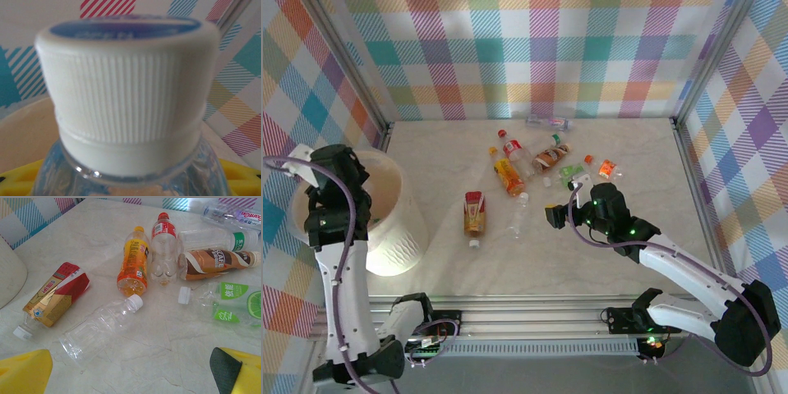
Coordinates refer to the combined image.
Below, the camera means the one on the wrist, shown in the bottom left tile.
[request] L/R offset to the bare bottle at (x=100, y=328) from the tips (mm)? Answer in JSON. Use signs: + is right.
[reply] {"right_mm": -49}
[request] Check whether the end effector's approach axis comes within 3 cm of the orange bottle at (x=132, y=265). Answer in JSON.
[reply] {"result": true}
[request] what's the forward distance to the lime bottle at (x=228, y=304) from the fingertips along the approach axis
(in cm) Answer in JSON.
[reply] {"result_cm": 15.3}
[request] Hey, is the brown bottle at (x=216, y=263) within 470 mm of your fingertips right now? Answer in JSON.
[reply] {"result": true}
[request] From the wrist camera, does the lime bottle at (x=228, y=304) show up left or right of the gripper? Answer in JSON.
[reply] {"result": "right"}
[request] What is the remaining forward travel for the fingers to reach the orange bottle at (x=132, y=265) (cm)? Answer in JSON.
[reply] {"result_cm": 25.3}
